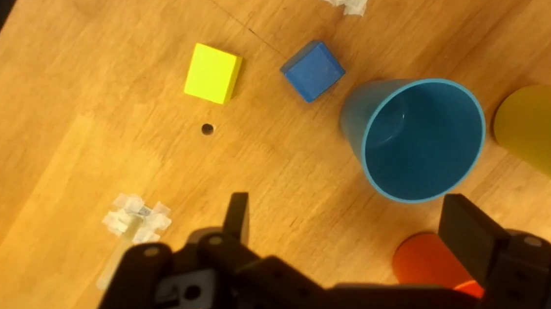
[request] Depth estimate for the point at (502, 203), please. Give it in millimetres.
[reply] 336 millimetres
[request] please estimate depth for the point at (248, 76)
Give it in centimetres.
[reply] 27.4 centimetres
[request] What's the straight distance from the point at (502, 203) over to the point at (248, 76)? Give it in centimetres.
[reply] 26.4 centimetres
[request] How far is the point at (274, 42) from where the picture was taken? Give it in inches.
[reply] 10.5 inches
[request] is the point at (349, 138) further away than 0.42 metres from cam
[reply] nope
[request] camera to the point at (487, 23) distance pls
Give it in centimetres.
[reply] 28.0 centimetres
